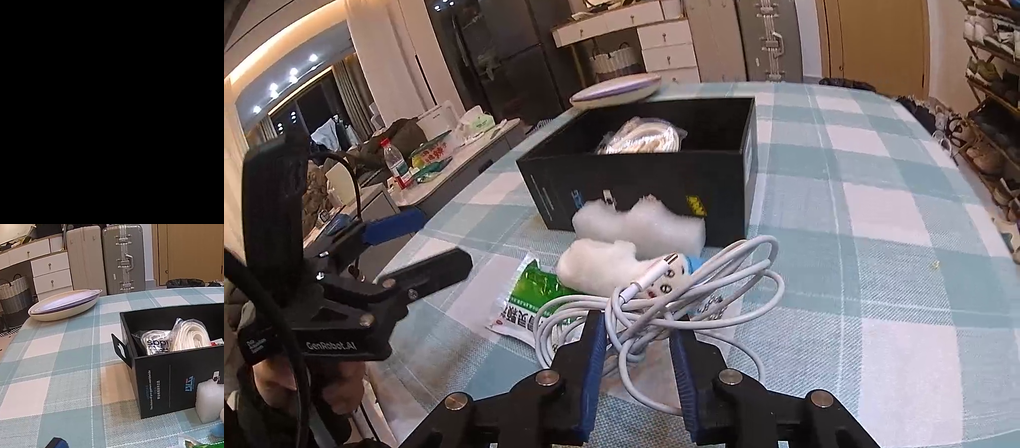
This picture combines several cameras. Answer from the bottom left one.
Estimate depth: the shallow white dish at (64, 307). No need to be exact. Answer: The shallow white dish at (64, 307) is at a depth of 48 cm.
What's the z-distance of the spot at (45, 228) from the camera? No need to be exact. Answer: In camera coordinates, the spot at (45, 228) has a depth of 171 cm.
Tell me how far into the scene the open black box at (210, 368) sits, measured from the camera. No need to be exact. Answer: In camera coordinates, the open black box at (210, 368) has a depth of 19 cm.
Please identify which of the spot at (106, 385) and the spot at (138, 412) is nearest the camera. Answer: Comparing the spot at (106, 385) and the spot at (138, 412), the smaller distance from the camera belongs to the spot at (138, 412).
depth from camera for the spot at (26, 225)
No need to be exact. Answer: Looking through the camera, the spot at (26, 225) is about 191 cm away.
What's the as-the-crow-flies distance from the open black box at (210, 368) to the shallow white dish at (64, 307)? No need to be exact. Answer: A straight line from the open black box at (210, 368) to the shallow white dish at (64, 307) would be 37 cm long.
